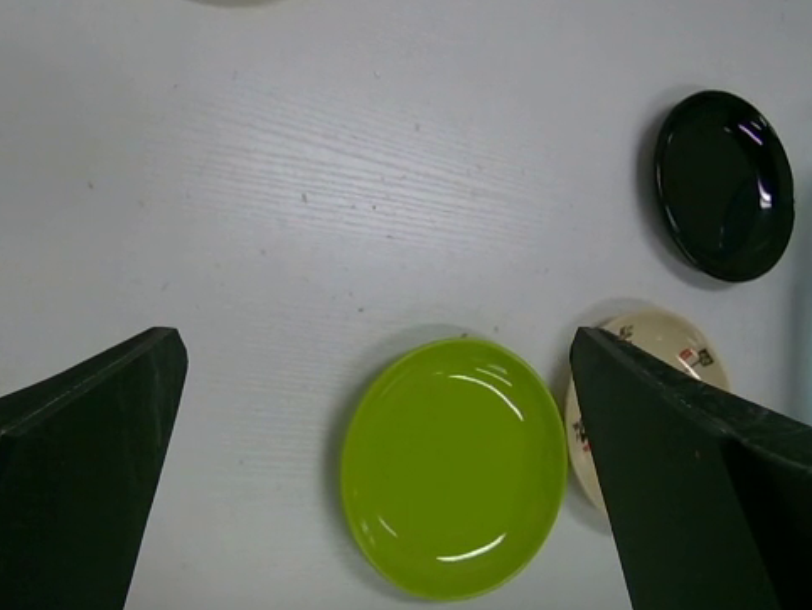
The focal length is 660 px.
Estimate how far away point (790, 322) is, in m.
0.537
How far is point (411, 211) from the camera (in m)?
0.408
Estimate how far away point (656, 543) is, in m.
0.105
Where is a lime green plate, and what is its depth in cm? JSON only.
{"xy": [454, 465], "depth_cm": 39.5}
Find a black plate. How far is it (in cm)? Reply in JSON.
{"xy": [723, 176], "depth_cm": 51.3}
